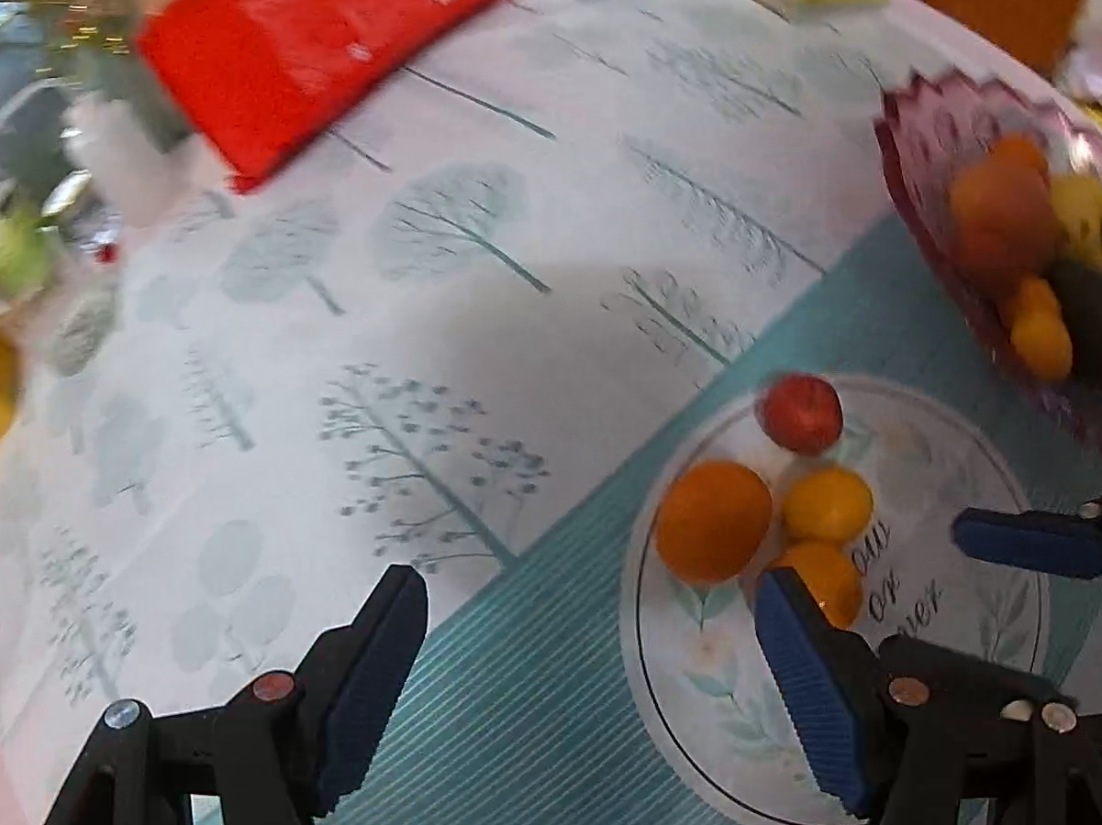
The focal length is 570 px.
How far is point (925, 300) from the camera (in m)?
0.258
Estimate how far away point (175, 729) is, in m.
0.066
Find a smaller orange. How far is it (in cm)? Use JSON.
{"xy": [1037, 336], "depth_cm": 19.1}
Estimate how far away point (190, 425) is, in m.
0.259
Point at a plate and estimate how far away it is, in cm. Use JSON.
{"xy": [711, 709], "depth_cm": 19.4}
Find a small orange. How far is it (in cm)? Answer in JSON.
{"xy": [716, 514], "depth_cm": 18.3}
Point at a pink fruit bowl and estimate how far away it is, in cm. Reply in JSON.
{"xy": [940, 126], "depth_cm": 25.0}
